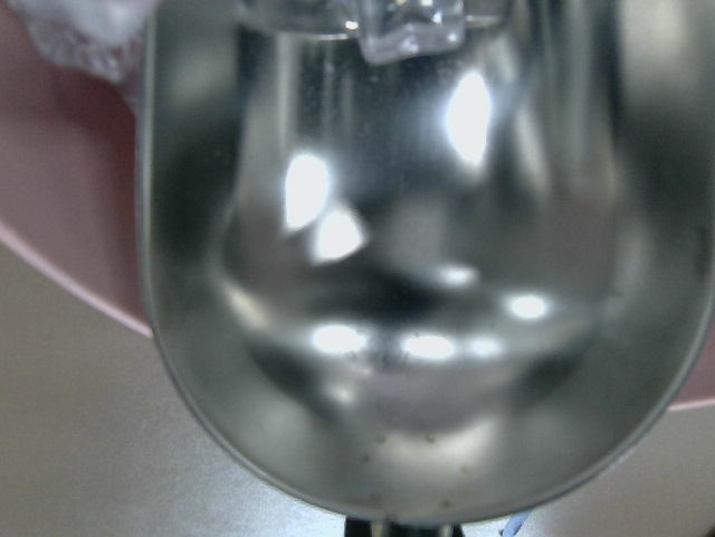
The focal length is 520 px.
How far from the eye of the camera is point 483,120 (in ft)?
0.513

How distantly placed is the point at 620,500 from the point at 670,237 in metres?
0.244

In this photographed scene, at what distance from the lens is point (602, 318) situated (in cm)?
15.1

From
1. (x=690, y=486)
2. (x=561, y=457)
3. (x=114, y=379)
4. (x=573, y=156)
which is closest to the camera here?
(x=561, y=457)

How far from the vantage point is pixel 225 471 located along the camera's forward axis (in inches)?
10.56

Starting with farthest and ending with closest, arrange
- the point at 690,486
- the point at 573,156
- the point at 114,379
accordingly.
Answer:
1. the point at 690,486
2. the point at 114,379
3. the point at 573,156

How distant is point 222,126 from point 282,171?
22 mm

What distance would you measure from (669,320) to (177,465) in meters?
0.232

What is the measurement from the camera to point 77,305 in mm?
199

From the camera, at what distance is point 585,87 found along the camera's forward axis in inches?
6.04

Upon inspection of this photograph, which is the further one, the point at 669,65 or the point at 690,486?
the point at 690,486

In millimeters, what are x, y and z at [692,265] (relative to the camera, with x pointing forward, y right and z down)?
(135, 87, 0)

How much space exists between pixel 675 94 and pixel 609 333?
7.1cm

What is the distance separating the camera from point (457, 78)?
0.152 metres

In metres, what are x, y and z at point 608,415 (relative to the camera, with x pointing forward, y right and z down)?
(0.139, 0.067, 0.040)

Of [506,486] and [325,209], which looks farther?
[325,209]

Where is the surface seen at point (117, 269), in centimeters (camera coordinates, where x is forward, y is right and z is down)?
(14.4, -6.7, 0.1)

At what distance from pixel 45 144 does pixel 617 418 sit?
17.0cm

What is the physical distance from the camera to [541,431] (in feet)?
0.469

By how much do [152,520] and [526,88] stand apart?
0.947ft

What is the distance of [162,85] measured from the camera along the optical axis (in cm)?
13.0

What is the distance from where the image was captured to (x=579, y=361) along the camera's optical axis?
0.464 ft

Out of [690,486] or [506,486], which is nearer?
[506,486]
